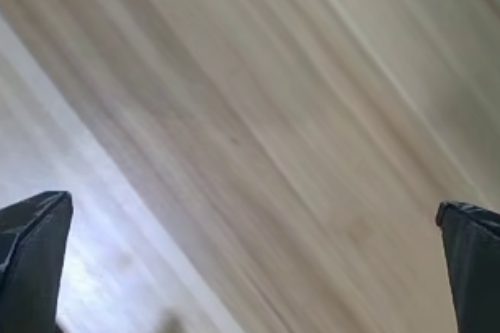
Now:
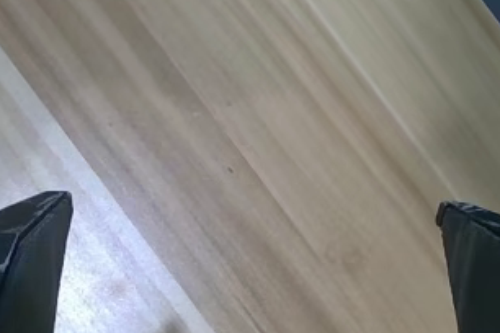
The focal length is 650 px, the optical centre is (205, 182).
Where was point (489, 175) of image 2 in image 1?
[492, 145]
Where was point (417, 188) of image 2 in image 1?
[420, 160]
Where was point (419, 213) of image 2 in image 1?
[422, 184]
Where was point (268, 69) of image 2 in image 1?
[271, 39]
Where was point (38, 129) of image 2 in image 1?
[41, 100]
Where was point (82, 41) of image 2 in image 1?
[84, 12]
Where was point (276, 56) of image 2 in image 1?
[279, 26]
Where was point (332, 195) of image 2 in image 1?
[336, 165]
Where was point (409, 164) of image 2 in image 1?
[412, 134]
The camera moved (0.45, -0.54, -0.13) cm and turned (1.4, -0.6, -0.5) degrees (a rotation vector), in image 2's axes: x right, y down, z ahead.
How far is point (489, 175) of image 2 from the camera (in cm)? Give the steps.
Same point in image 1: (492, 145)
Lens distortion: small
Without the rotation = (492, 145) rotated by (-1.4, 0.6, 0.5) degrees = (500, 163)
Parallax in y = 163 − 175 = -12 px
Pixels from centre = 163 − 182 = -19 px
Depth = (focal length × move down − pixels from centre × move ahead) ÷ parallax = (650 × (-0.54) − (-19) × (-0.13)) ÷ (-12) = (-351 − 2.47) ÷ (-12) = -353.47 ÷ (-12) = 29.5 cm
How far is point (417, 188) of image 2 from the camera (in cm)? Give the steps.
Same point in image 1: (420, 160)
Lens distortion: small
Without the rotation = (420, 160) rotated by (-1.4, 0.6, 0.5) degrees = (428, 178)
Parallax in x = 428 − 417 = 11 px
Pixels from centre = 428 − 205 = 223 px
Depth = (focal length × move right − pixels from centre × move ahead) ÷ parallax = (650 × 0.45 − 223 × (-0.13)) ÷ 11 = (292.5 − (-28.99)) ÷ 11 = 321.49 ÷ 11 = 29.2 cm
